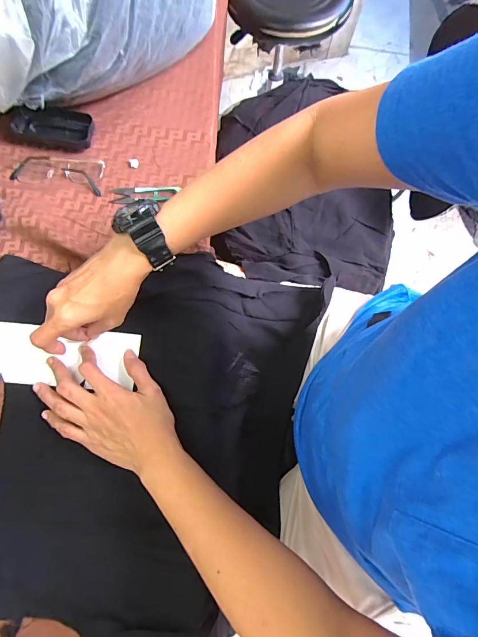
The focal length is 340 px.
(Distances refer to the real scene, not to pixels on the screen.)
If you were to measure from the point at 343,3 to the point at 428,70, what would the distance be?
0.842 meters

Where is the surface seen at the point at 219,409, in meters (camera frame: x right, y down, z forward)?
(-0.026, 0.114, 0.427)

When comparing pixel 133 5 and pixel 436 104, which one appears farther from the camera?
pixel 133 5

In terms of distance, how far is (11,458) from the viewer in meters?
0.374

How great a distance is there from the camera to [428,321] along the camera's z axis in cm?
23.7

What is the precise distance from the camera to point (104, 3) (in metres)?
0.371

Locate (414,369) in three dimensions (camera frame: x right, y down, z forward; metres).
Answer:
(0.127, 0.037, 0.251)

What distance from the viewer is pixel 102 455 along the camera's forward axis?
0.364m

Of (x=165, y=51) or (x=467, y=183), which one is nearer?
(x=467, y=183)

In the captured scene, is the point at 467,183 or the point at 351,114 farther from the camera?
the point at 351,114

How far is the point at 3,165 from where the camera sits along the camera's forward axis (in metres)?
0.474

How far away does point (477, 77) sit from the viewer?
18.9 centimetres

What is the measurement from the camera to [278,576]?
0.268m

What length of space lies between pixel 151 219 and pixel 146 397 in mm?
190

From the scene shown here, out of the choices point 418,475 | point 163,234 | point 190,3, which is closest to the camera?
point 418,475

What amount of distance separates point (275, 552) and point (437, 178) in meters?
0.314

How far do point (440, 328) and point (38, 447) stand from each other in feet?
1.381

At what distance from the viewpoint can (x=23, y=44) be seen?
342 millimetres

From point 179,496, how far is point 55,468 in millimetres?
167

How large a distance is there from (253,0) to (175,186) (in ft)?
2.211

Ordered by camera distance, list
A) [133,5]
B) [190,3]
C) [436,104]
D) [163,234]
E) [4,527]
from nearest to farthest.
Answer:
[436,104] < [163,234] < [4,527] < [133,5] < [190,3]

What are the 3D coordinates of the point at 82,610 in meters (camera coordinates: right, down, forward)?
(-0.151, 0.282, 0.322)

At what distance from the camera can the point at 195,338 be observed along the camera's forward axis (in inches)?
16.86
